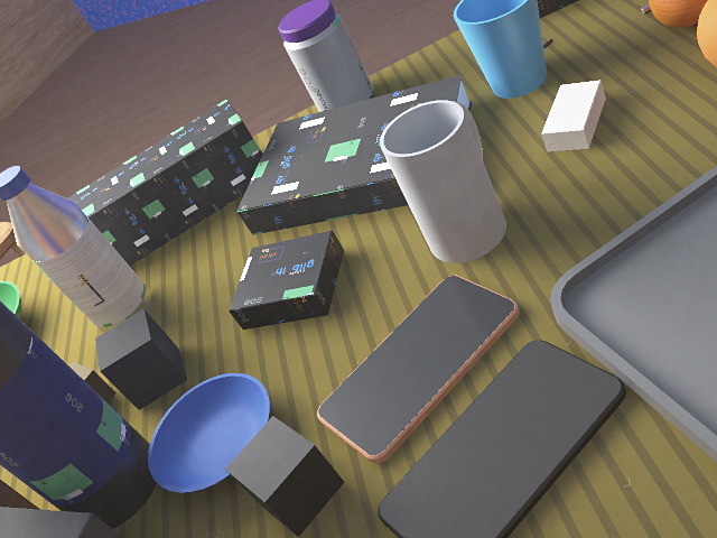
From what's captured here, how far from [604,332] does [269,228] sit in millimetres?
360

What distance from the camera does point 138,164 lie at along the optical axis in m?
0.809

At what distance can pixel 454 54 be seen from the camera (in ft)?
2.778

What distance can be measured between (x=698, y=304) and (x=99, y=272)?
0.495 meters

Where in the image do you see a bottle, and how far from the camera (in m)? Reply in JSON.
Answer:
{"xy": [72, 251], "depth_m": 0.664}

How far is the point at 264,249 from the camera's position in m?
0.681

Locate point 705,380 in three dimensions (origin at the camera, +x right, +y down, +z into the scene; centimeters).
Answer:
(20.2, 6.5, 44.2)

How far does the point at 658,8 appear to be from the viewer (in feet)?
2.249

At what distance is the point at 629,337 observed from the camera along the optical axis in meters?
0.484

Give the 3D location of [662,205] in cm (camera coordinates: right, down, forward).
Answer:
(21.6, -4.5, 53.9)

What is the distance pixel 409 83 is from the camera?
2.763 ft

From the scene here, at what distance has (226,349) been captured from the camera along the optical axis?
64.7cm

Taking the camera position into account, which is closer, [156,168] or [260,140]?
[156,168]

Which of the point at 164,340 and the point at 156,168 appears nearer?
the point at 164,340

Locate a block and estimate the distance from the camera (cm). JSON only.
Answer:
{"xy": [140, 360], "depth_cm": 61.3}

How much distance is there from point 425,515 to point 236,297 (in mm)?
273

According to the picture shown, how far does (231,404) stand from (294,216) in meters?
0.210

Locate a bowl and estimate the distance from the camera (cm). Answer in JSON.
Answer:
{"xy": [206, 432], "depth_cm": 58.0}

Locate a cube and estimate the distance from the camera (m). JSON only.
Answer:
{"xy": [286, 475], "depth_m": 0.464}

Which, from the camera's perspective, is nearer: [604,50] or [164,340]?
[164,340]

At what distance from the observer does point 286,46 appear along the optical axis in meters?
0.807
